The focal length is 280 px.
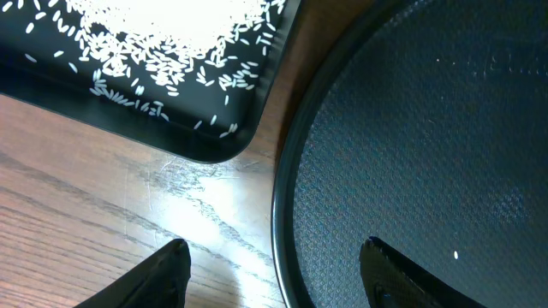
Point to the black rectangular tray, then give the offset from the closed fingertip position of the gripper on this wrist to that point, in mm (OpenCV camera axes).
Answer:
(205, 146), offset (-43, -39, 82)

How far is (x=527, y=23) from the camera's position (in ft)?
0.612

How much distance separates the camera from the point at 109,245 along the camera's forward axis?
0.196 m

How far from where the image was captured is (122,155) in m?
0.187

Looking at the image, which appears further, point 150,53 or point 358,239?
point 358,239

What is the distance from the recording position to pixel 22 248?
0.630 ft

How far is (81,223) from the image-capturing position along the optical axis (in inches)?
7.57

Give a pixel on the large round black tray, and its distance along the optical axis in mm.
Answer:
(411,128), 193 mm

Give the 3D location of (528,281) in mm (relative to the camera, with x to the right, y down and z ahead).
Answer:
(202, 101, 220)

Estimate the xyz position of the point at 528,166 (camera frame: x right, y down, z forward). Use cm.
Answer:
(18.8, 0.9, 20.4)

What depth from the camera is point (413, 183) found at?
0.200 m

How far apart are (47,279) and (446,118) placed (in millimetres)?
305

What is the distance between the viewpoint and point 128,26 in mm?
171

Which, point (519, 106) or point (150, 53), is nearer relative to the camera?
point (150, 53)

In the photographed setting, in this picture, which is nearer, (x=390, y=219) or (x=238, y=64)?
(x=238, y=64)

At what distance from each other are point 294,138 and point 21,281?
0.218 m

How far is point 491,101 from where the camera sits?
194 mm

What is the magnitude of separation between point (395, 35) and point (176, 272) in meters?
0.185

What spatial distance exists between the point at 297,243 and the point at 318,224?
0.067ft
